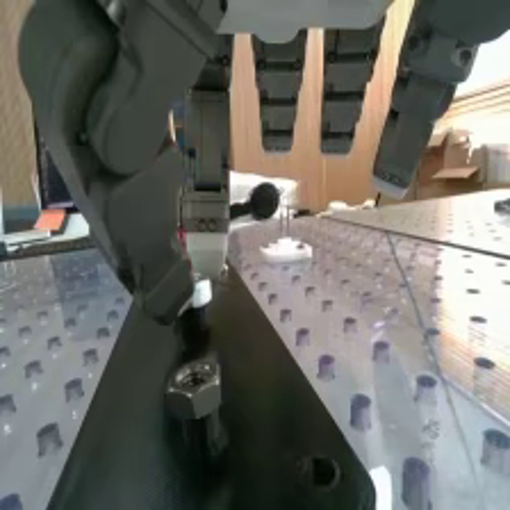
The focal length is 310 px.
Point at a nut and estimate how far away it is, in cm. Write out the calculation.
Position in the image: (194, 392)
Edges: (167, 389), (219, 389)
Span in the image = 219 - 167 = 52 px
Real span: about 1.3 cm
Distance from the camera = focal length * real span / span in the image = 310 * 1.3 / 52 = 7.8 cm
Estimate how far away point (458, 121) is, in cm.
288.3
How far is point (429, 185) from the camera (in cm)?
287.8
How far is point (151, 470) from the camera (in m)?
0.075
